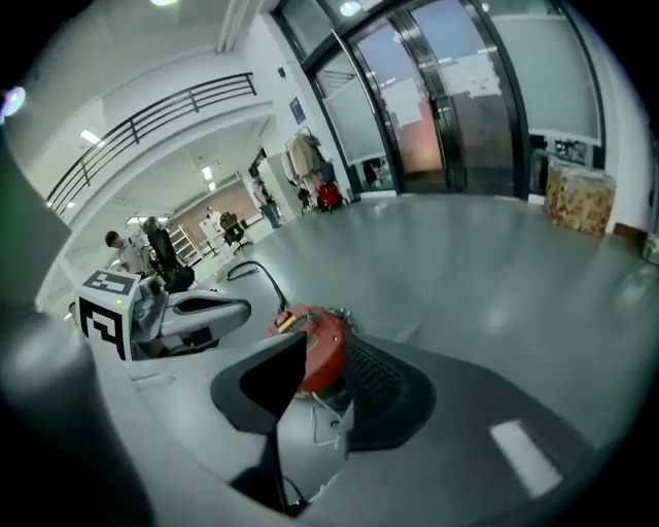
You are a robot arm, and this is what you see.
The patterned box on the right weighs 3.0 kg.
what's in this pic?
It's a wide fisheye view past dark gripper fingers into a bright hall, with a red round object in front, a black-and-white marker cube on the left, a person further back and a patterned box by the glass doors.
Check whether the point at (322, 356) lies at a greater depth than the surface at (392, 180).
no
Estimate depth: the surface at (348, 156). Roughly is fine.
2.4m
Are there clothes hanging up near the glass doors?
Yes, some clothes are hanging to the left of the doors.
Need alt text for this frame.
Fisheye wrist-camera view of a large indoor space with a shiny floor, glass doors and a round red object beyond the gripper.
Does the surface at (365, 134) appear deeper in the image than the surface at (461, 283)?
yes
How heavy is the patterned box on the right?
It weighs 3.0 kg.
